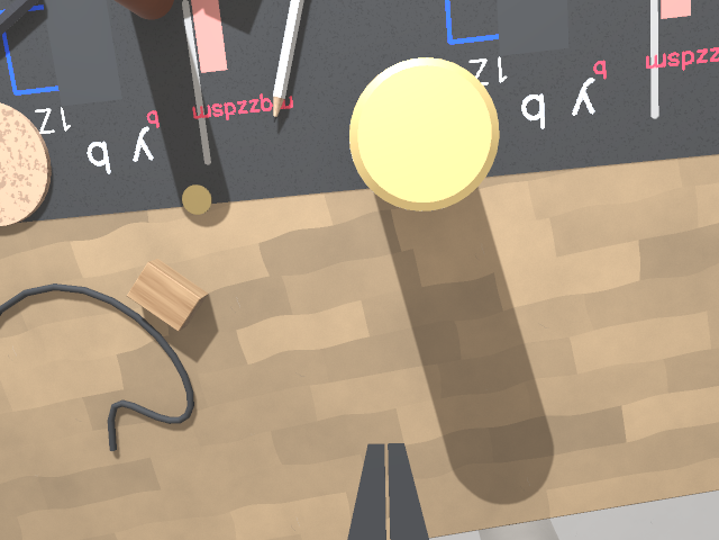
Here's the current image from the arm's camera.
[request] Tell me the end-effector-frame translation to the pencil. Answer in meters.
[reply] 0.062 meters left; 0.145 meters up; 0.224 meters forward
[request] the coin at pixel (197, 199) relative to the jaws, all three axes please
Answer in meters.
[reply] 0.126 meters left; 0.054 meters up; 0.228 meters forward
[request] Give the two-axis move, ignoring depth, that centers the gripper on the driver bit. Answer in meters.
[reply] 0.238 meters left; 0.173 meters up
